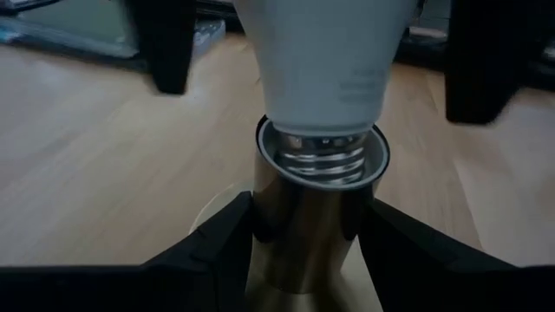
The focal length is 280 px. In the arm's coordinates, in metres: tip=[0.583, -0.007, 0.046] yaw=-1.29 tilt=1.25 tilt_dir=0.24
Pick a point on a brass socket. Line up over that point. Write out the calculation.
Brass socket: pixel (308, 226)
Spot straight below the gripper: (290, 264)
Error right in the image ≈ -0.002 m
Error up in the image ≈ -0.019 m (measured in the arm's xy plane; from this camera angle, the point appears above the landing spot)
Image right, in the arm's axes = (cos(yaw), sin(yaw)) = (cos(-1.29), sin(-1.29)) = (0.277, -0.961)
Image up, in the arm's axes = (-sin(yaw), cos(yaw)) = (0.961, 0.277)
Move = error right * image right + error up * image up = -0.002 * (0.277, -0.961) + (-0.019) * (0.961, 0.277) = (-0.019, -0.003) m
Goal = tip + move = (0.583, -0.007) + (-0.019, -0.003) = (0.564, -0.010) m
Length of the move = sqrt((-0.019)^2 + (-0.003)^2) = 0.019 m
Already lined up (within 0.02 m)? 0.019 < 0.02, so yes
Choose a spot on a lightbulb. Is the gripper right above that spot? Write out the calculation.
Lightbulb: pixel (323, 61)
Spot straight below the gripper: (290, 264)
Error right in the image ≈ -0.007 m (measured in the arm's xy plane; from this camera angle, the point appears right of the landing spot)
Error up in the image ≈ -0.010 m (measured in the arm's xy plane; from this camera angle, the point appears above the landing spot)
Image right, in the arm's axes = (cos(yaw), sin(yaw)) = (cos(-1.29), sin(-1.29)) = (0.277, -0.961)
Image up, in the arm's axes = (-sin(yaw), cos(yaw)) = (0.961, 0.277)
Move = error right * image right + error up * image up = -0.007 * (0.277, -0.961) + (-0.010) * (0.961, 0.277) = (-0.012, 0.004) m
Goal = tip + move = (0.583, -0.007) + (-0.012, 0.004) = (0.571, -0.003) m
Length of the move = sqrt((-0.012)^2 + 0.004^2) = 0.013 m
Lined up (within 0.02 m)? 0.013 < 0.02, so yes
